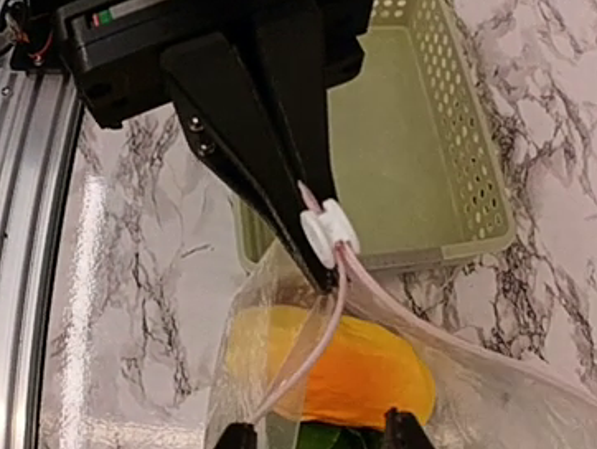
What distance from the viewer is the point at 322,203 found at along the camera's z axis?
0.151 m

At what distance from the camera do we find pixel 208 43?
144 millimetres

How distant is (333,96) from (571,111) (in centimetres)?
26.5

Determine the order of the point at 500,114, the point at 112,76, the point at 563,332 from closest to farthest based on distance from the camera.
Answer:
the point at 112,76 → the point at 563,332 → the point at 500,114

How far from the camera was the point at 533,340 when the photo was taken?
1.545 ft

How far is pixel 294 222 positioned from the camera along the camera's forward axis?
15.3cm

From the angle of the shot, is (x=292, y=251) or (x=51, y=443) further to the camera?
(x=51, y=443)

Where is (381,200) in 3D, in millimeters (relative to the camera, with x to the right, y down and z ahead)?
(74, -21, 505)

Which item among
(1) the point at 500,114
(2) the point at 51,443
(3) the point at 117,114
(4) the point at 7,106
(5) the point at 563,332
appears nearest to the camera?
(3) the point at 117,114

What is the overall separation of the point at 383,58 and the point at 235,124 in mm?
449

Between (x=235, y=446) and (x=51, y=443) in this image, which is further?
(x=51, y=443)

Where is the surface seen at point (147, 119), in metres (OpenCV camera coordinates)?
(-0.142, -0.096, 0.515)

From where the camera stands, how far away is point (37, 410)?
1.364 ft

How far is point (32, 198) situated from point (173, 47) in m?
0.392

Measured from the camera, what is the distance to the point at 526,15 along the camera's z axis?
23.92 inches

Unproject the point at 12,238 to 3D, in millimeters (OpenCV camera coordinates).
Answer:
(-252, 17, 461)

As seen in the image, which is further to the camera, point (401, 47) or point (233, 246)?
point (401, 47)

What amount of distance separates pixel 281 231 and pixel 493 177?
31.5 centimetres

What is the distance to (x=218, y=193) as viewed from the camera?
496mm

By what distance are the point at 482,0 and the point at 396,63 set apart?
0.522 ft

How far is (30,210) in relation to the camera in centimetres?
47.3

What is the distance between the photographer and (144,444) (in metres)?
0.415

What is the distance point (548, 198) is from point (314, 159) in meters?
0.442
